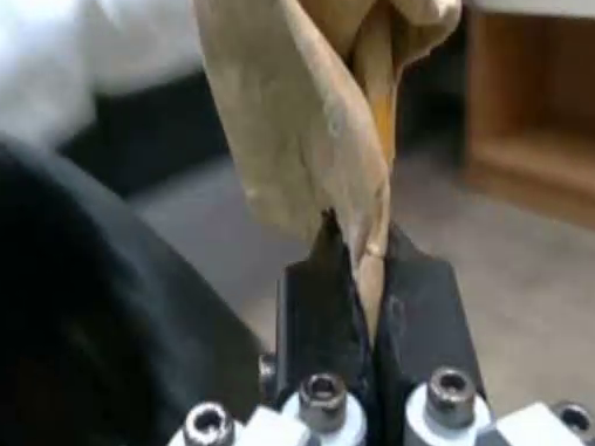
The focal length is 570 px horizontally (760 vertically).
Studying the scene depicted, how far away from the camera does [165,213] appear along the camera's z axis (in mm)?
760

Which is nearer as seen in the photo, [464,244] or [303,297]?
[303,297]

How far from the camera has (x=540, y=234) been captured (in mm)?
986

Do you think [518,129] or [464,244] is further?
[518,129]

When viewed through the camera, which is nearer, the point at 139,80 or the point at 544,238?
the point at 139,80

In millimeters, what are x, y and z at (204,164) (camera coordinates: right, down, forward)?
(-133, -62, 828)

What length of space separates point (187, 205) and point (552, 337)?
514 mm

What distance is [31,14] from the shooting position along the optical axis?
54.4cm

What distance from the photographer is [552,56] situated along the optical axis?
3.910ft

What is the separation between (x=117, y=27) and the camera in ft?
2.038

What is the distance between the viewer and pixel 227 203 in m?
0.847

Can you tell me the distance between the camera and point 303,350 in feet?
0.345

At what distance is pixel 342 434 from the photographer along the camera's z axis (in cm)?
9.1

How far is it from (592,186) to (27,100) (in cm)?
85.9

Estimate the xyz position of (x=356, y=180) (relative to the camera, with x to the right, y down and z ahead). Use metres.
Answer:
(0.012, -0.006, 0.120)

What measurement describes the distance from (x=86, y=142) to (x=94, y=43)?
114mm

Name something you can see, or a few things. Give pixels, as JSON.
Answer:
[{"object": "crumpled brown paper bag", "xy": [299, 31]}]

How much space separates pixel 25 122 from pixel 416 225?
2.241 feet
